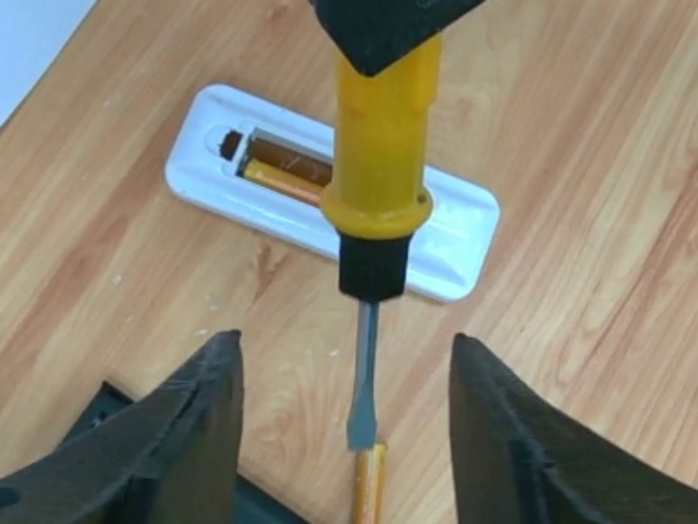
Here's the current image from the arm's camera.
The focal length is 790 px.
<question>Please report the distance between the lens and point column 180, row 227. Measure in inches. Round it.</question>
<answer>13 inches</answer>
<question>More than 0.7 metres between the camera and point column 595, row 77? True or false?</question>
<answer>false</answer>
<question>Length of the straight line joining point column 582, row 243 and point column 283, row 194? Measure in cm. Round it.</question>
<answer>13 centimetres</answer>
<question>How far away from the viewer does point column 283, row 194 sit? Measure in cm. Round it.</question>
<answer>31 centimetres</answer>
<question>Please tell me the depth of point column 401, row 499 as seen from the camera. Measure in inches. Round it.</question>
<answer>12 inches</answer>
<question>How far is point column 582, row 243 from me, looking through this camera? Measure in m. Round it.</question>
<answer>0.34 metres</answer>
